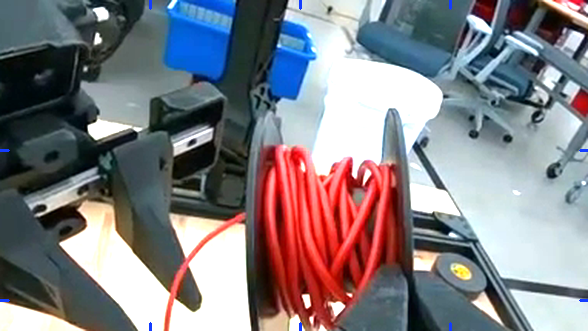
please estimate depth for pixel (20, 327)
44 centimeters.
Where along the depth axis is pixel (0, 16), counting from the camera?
19 centimeters.
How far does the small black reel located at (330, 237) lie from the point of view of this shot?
12 centimeters.
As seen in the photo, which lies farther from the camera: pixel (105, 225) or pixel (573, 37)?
Pixel (573, 37).
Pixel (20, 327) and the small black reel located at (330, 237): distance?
41 centimeters.
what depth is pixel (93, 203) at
59 centimeters.
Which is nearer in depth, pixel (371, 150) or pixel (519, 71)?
Pixel (371, 150).
